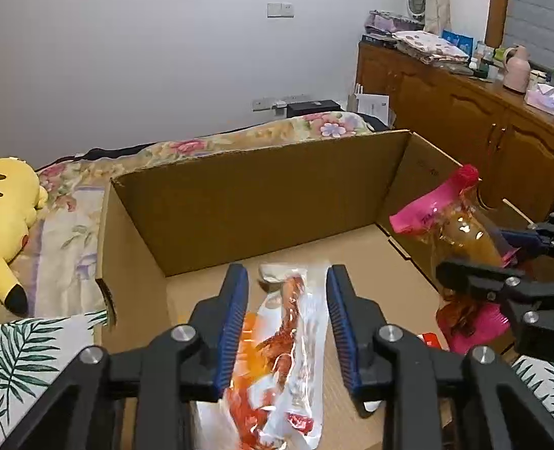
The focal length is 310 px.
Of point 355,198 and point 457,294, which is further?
point 355,198

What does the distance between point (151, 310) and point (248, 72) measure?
1.819 metres

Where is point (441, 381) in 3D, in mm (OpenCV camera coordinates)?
(42, 42, 66)

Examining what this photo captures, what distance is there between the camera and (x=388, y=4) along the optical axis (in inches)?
66.75

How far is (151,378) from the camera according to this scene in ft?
0.214

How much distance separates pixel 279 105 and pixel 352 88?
0.587 metres

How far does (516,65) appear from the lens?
1.039 m

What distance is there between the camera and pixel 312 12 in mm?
1607

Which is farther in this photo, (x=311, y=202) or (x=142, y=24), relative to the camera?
(x=142, y=24)

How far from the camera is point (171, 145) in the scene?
1084mm

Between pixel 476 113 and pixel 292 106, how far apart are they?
3.845 ft

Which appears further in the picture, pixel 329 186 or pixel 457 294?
pixel 329 186

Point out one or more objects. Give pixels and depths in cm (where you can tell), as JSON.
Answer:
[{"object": "open cardboard box", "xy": [251, 207], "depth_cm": 29.5}, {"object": "leaf-print cloth", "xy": [18, 349]}]

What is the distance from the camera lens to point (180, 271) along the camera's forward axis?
31.1 cm

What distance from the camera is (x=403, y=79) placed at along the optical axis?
1.597 meters

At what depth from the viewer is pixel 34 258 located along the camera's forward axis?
619 millimetres

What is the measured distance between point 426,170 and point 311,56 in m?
1.840

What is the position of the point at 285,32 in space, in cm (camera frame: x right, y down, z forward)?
(4.6, -116.9, 165.3)
